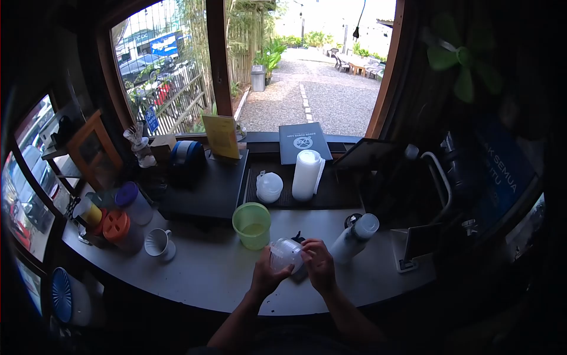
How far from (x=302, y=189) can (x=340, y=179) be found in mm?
223

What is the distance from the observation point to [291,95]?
4.044 m

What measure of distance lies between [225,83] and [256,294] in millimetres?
788

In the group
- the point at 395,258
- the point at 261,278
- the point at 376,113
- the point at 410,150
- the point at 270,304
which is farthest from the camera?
the point at 376,113

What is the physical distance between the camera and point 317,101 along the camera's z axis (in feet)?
13.058

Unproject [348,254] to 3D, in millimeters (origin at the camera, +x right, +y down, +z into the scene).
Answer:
(213, 260, 509)

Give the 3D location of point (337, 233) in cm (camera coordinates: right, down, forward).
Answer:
(22.6, 24.7, 68.8)

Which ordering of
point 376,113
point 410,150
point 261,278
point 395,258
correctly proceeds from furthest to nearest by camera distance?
point 376,113 > point 410,150 > point 395,258 > point 261,278

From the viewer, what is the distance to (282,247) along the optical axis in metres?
0.405

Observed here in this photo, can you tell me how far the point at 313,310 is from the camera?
1.509ft

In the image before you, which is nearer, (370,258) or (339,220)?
(370,258)

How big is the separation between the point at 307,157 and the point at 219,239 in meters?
0.449

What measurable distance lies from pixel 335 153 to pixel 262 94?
374.1 cm

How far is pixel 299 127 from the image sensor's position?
101.9cm

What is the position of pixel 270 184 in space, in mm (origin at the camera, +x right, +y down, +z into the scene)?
(-41, 43, 676)

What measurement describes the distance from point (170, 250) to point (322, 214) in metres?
0.700

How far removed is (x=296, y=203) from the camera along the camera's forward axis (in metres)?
0.799

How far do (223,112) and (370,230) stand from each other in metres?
0.769

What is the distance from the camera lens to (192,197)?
2.283 feet

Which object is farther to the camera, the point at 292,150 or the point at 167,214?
the point at 292,150

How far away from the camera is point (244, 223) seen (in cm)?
66.1

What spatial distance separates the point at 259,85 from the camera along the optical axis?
158.19 inches
